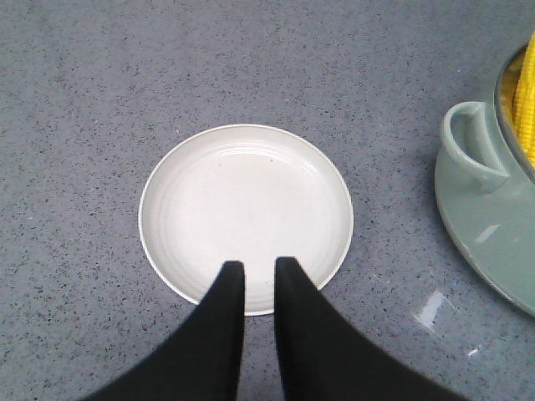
What's the remaining forward stroke to the white plate? Answer in centimetres. Tell me briefly.
=> 28.0 centimetres.
Where is the white plate left-right relative to the gripper fingers, and how far? Answer in centimetres. Tell me briefly.
=> Close to 0.8 centimetres left.
